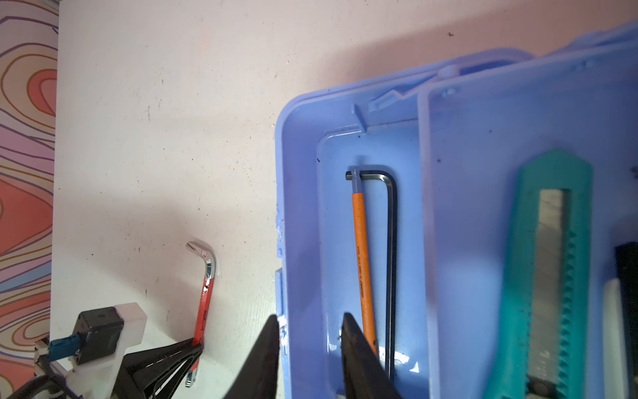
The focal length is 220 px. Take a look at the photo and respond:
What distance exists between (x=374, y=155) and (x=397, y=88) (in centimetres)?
7.5

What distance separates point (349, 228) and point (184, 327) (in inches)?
10.93

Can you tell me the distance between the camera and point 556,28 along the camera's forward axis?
0.16 metres

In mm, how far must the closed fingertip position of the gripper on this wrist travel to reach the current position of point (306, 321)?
112

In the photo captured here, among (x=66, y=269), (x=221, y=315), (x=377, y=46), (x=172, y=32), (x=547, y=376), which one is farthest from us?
(x=66, y=269)

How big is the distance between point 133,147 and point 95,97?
14.7 cm

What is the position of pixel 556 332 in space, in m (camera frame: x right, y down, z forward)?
(0.110, 0.054, 0.097)

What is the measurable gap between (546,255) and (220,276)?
0.975 ft

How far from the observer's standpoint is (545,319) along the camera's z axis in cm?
9.9

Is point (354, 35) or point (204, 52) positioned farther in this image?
point (204, 52)

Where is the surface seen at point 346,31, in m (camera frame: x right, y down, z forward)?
(0.039, -0.153, 0.217)

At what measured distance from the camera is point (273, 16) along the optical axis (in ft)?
0.82

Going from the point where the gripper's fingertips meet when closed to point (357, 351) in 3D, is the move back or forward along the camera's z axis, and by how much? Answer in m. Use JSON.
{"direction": "back", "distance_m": 0.024}

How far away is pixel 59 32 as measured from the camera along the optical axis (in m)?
0.45

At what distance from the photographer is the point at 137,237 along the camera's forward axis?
1.172 ft

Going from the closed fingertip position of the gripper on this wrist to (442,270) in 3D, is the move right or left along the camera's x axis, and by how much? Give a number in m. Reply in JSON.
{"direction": "right", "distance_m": 0.075}

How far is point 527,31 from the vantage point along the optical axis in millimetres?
164

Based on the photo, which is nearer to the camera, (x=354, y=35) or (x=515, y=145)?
(x=515, y=145)

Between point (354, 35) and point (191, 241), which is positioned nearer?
point (354, 35)

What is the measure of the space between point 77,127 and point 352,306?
1.880 feet

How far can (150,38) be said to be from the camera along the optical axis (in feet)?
1.10

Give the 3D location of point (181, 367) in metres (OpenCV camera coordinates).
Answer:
(-0.155, 0.198, 0.279)

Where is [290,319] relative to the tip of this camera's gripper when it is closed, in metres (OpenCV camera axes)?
(-0.011, 0.034, 0.072)

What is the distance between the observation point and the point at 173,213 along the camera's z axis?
0.32 m

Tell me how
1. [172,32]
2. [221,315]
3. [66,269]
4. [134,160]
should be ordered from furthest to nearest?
1. [66,269]
2. [134,160]
3. [172,32]
4. [221,315]

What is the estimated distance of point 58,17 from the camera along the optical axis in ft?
1.59

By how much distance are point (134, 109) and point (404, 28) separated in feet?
1.29
